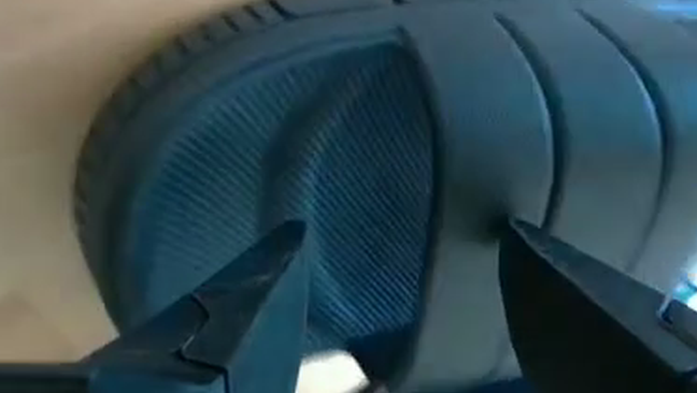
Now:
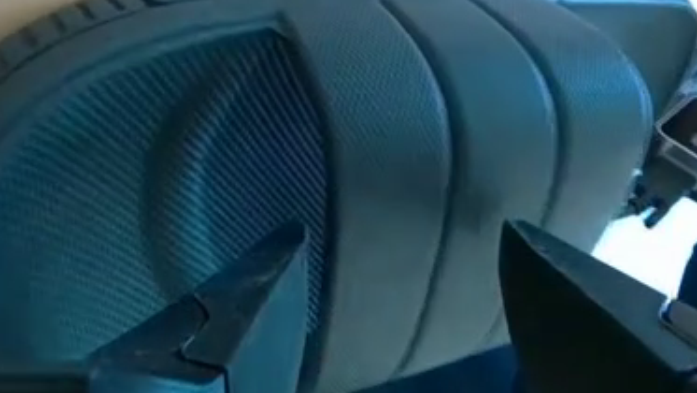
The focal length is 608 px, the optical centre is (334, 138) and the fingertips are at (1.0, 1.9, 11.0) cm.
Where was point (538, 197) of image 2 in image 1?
[636, 214]
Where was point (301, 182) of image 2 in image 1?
[409, 188]
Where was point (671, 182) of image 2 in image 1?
out of view
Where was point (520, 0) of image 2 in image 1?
[633, 17]
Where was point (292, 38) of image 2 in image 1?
[411, 51]
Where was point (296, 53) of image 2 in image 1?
[413, 65]
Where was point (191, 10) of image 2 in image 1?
[321, 24]
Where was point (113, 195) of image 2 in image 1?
[246, 193]
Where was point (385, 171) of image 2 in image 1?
[487, 179]
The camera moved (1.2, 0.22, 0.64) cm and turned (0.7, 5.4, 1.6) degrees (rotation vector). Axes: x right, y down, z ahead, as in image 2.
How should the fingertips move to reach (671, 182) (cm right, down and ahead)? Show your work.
Same point in image 1: out of view, so can't triangulate
Depth by eye ≈ 31.0 cm
Right of the camera ≈ 17.4 cm
Down from the camera ≈ 2.3 cm
From the fingertips = (right, down, depth) − fingertips = (17.4, 2.3, 31.0) − (1.0, 1.9, 11.0) = (16.4, 0.4, 20.0) cm
Is that point where the fingertips would close? no
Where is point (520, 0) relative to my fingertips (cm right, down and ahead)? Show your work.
Same point in image 1: (633, 17)
Lens distortion: small
With the camera's turn undone = (633, 17) rotated by (-0.7, -5.4, -1.6) degrees = (561, 22)
Disparity in x = 561 − 520 = 41 px
Pixels from centre = 561 − 334 = 227 px
Depth = (focal length × move right − pixels from centre × move ahead) / disparity = (608 × 1.2 − 227 × 0.64) / 41 = (729.6 − 145.28) / 41 = 584.32 / 41 = 14.3 cm
Right of the camera = (x − centre x) × depth / focal length = (520 − 334) × 14.3 / 608 = 4.4 cm
Down from the camera = (y − centre y) × depth / focal length = (0 − 138) × 14.3 / 608 = -3.2 cm
From the fingertips = (right, down, depth) − fingertips = (4.4, -3.2, 14.3) − (1.0, 1.9, 11.0) = (3.4, -5.1, 3.3) cm
Is that point where the fingertips would close? no
